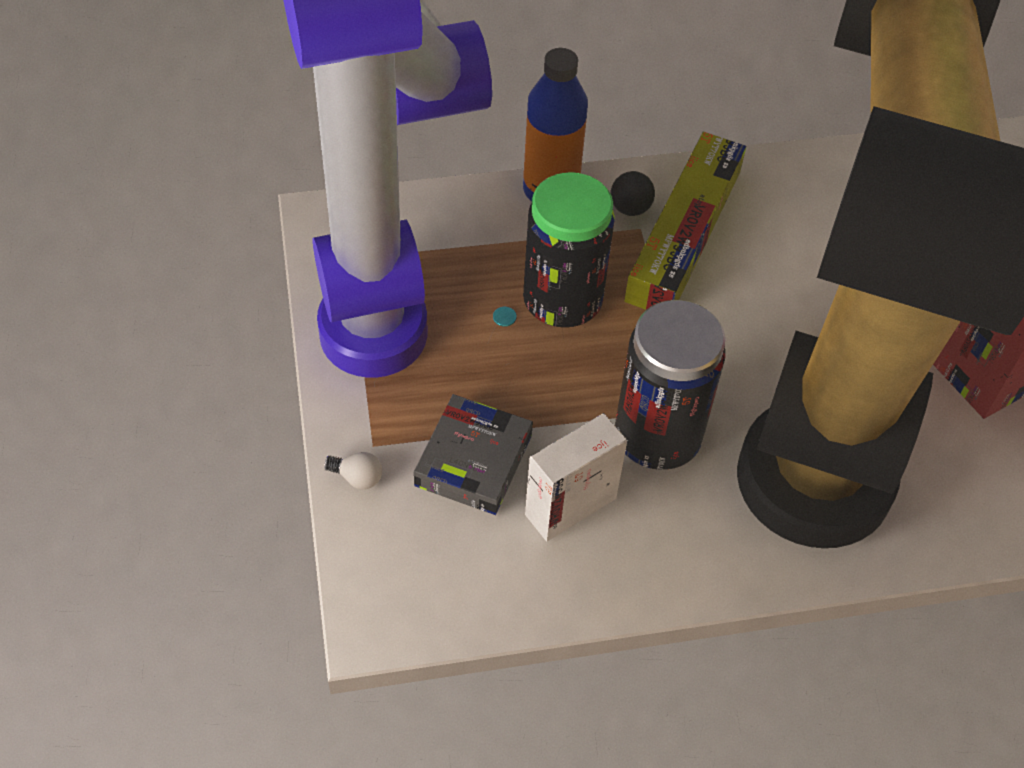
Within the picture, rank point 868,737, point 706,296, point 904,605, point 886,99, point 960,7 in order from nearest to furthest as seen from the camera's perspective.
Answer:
point 886,99
point 960,7
point 904,605
point 706,296
point 868,737

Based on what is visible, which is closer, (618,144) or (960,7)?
(960,7)

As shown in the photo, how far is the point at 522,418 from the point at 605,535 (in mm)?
122

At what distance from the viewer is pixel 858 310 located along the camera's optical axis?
33.15 inches

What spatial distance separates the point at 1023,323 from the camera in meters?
1.12

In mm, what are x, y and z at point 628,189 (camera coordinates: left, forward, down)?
(-110, 1307, -184)

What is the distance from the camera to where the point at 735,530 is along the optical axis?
45.20 inches

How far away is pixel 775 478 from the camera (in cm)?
113.7

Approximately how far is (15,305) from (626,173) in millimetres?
1147

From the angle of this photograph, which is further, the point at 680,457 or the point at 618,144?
the point at 618,144

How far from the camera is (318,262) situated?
115.8 centimetres

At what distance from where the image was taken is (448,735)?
1723 millimetres

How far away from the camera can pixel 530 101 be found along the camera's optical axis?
1.26 m

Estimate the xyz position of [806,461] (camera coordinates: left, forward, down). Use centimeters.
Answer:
(-22.9, 107.5, 6.0)

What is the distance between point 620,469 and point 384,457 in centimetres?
20.5

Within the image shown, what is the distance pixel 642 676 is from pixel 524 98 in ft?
3.45

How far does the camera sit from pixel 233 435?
1960 mm
